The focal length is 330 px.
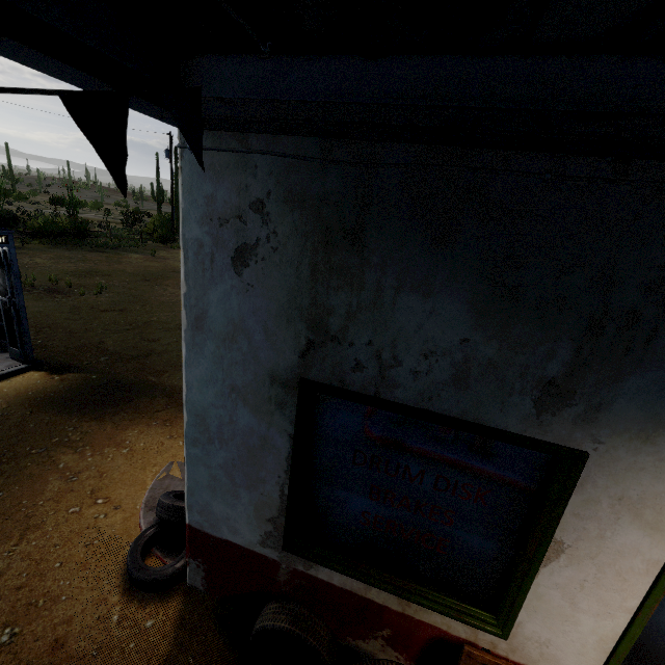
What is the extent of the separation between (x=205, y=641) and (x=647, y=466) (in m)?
3.65

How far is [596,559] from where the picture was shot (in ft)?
6.59

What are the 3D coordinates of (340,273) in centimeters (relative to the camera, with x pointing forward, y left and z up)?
(201, -5, 35)

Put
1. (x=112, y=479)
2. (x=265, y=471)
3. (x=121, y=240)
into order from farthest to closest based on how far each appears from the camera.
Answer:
1. (x=121, y=240)
2. (x=112, y=479)
3. (x=265, y=471)

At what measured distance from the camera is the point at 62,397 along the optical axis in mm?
5984

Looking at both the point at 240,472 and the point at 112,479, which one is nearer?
the point at 240,472

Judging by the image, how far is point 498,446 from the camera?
6.75 ft

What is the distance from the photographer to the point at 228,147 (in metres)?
2.01

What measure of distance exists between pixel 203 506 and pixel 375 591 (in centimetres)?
160

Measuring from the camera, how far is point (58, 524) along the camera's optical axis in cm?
371

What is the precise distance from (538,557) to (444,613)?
0.87 meters

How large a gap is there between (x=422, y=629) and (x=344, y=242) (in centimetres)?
295

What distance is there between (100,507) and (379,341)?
13.7ft

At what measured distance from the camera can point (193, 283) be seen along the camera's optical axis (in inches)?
92.3

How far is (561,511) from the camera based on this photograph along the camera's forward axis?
1.97m

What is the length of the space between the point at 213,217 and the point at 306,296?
80cm

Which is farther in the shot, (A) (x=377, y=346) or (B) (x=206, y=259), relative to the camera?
(B) (x=206, y=259)

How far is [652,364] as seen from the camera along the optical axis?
5.44ft

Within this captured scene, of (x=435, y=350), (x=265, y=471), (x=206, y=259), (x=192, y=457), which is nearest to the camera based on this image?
(x=435, y=350)

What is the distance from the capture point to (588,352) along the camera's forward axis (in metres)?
1.73

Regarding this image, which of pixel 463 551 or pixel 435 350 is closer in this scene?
pixel 435 350

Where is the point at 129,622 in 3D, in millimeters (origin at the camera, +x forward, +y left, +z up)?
(2979, 1820, -2602)

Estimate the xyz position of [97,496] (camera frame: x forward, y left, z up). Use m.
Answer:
(4.14, 2.93, -2.04)
